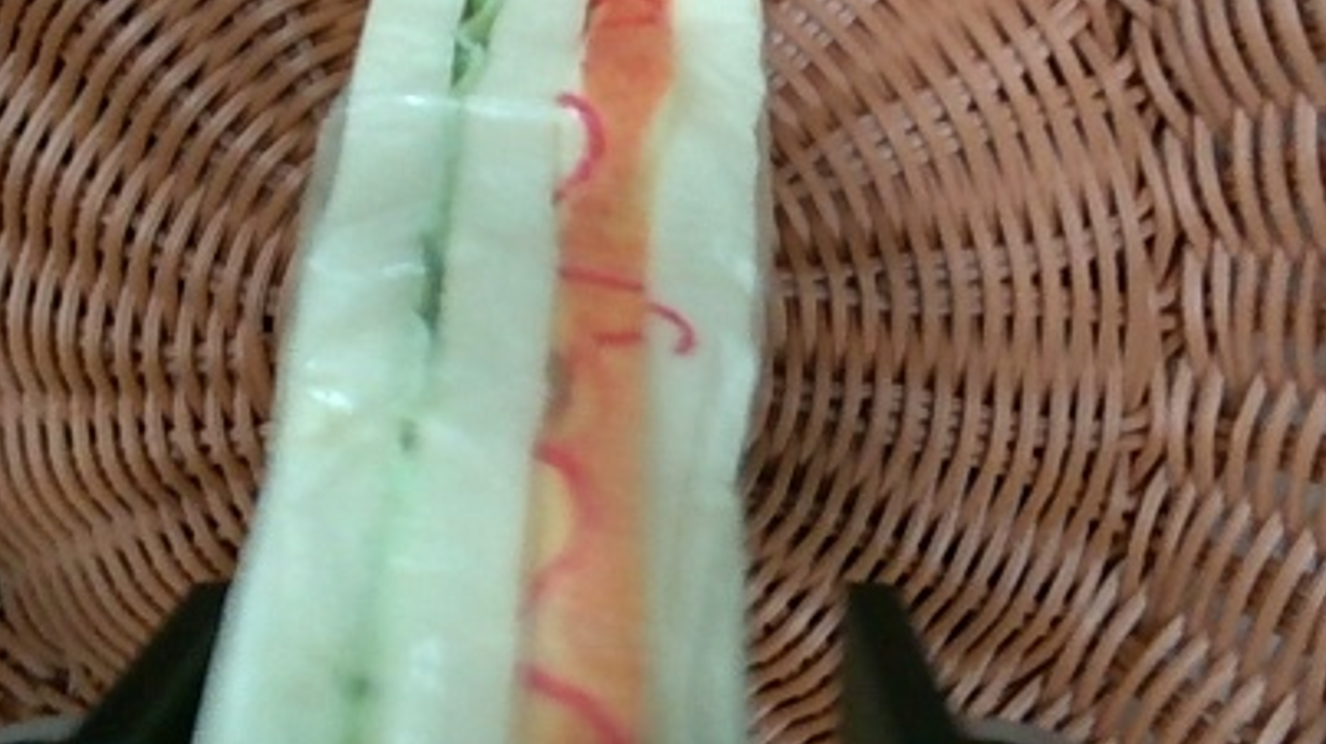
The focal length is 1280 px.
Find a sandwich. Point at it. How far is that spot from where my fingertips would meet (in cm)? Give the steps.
Where the fingertips would meet: at (556, 627), depth ~ 16.3 cm
Sandwich: at (528, 498), depth ~ 12.0 cm
Ahead = object depth - fingertip depth = 12.0 - 16.3 = -4.3 cm
Right of the fingertips ~ 0.1 cm
Down from the fingertips ~ -2.6 cm
Straight-line distance = sqrt(ahead**2 + right**2 + down**2) = sqrt((-4.3)**2 + 0.1**2 + (-2.6)**2) = 5.0 cm
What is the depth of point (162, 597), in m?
0.225
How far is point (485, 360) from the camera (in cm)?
12.7
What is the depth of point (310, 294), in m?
0.133
